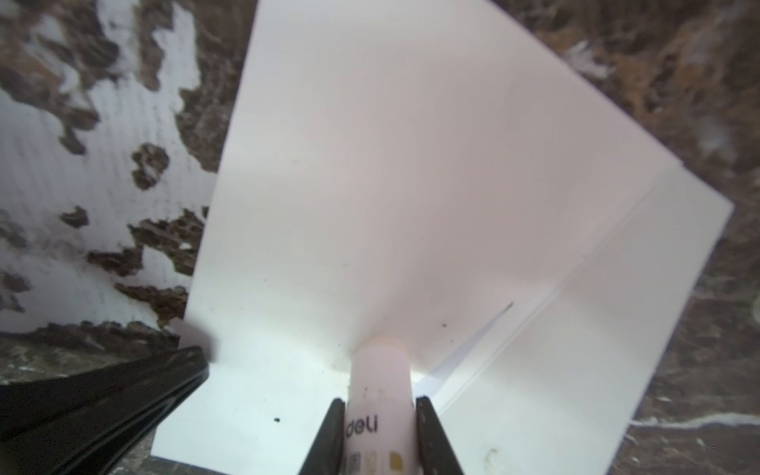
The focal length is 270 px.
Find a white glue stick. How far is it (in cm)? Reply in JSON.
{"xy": [381, 422], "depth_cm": 7.7}
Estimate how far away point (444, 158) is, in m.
0.07
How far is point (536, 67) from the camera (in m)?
0.06
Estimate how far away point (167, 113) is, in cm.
6.9
